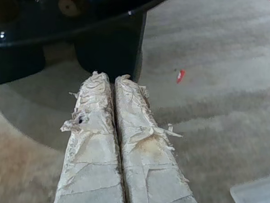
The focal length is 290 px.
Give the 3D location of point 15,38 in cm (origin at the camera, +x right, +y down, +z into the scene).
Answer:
(-23.7, -12.4, 54.0)

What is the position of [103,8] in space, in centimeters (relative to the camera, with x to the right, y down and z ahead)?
(-6.9, -19.5, 60.4)

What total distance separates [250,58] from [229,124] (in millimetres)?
332

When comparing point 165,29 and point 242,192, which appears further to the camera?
point 165,29

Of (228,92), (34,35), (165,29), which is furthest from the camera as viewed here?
(165,29)

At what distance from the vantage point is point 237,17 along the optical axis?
4.365ft

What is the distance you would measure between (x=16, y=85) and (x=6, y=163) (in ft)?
1.155

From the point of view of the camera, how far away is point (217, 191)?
0.802 meters

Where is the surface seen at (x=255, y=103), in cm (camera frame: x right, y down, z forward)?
(38.1, 0.7, 100.4)

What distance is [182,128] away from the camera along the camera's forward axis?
938mm

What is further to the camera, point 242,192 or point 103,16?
point 242,192

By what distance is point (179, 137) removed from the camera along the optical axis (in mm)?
917

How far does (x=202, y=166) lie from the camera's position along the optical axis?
0.852 meters

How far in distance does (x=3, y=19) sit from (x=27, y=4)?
0.075m

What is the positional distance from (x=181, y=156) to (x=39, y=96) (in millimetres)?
547

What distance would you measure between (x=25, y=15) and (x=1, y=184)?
508mm

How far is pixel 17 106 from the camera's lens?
1007 mm

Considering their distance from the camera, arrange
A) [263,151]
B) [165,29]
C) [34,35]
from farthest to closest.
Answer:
[165,29] → [263,151] → [34,35]

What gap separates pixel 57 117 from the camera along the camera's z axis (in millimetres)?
972

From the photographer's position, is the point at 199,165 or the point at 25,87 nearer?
the point at 199,165

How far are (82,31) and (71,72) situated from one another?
58.9 cm

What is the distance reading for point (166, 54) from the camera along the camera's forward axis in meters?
1.179

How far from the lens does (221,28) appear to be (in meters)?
1.280
